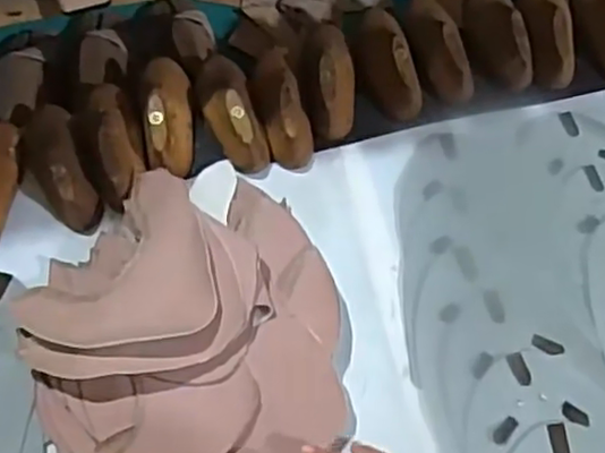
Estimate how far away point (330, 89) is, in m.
0.68
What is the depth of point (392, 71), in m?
0.69
